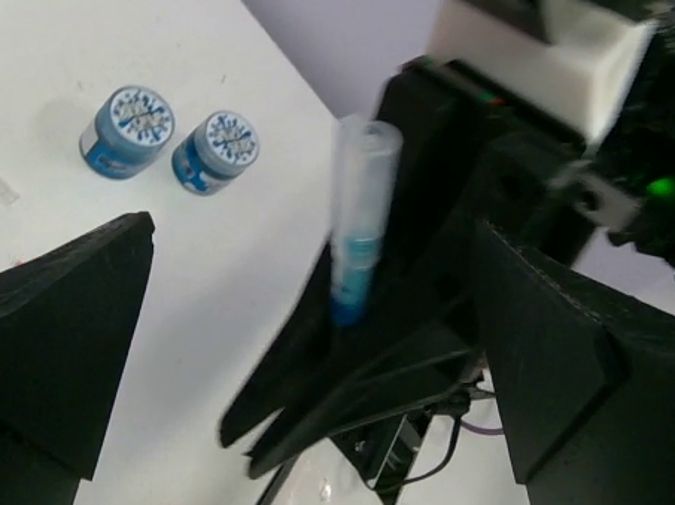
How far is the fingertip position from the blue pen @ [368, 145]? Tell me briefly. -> Measured from the fingertips, the blue pen @ [368, 145] is 3 centimetres away.
